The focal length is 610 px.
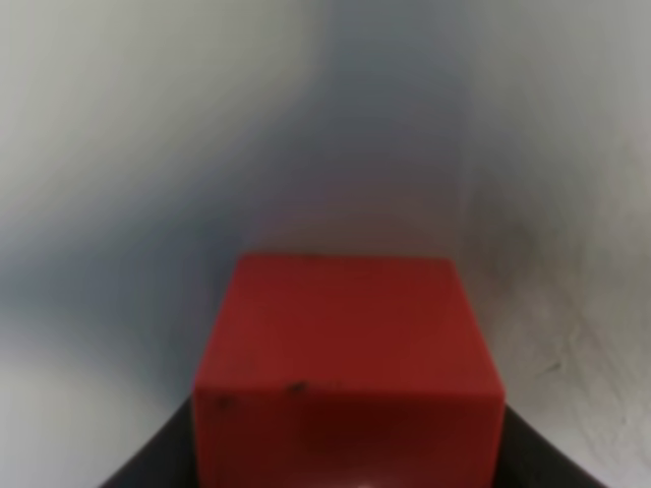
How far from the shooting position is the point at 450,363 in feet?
0.295

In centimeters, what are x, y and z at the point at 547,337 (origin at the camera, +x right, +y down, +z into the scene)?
(4.7, 1.9, 13.3)

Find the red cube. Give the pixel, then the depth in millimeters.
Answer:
[346,347], 92 millimeters

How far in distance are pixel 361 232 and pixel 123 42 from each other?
0.186 ft

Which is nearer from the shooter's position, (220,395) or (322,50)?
(220,395)

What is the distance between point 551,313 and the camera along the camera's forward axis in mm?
131

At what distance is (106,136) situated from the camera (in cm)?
11.9

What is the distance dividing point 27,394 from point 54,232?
4.4 centimetres

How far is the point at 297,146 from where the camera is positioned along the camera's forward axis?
11.8 cm

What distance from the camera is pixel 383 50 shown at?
110 millimetres

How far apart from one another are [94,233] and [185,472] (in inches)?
2.50

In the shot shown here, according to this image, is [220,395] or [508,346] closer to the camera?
[220,395]

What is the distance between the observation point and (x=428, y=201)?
0.400ft

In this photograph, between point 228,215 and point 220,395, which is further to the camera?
point 228,215

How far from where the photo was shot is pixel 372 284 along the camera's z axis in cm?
11.4

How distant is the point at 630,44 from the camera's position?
108 mm

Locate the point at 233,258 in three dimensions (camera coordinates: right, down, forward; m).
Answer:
(-0.020, 0.002, 0.129)
